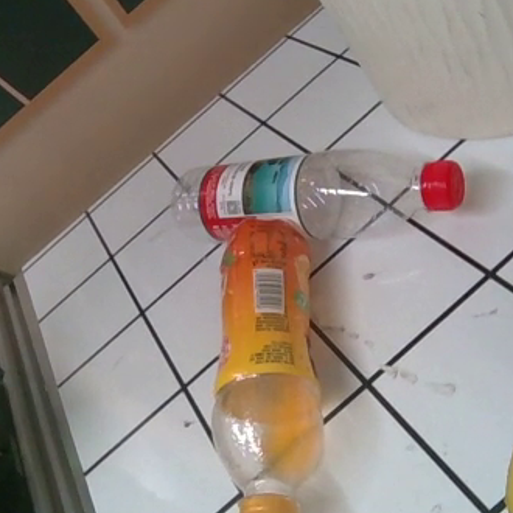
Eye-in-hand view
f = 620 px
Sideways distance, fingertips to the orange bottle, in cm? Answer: Approximately 2.3 centimetres right.
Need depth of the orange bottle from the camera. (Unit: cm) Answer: 33.4 centimetres from the camera.
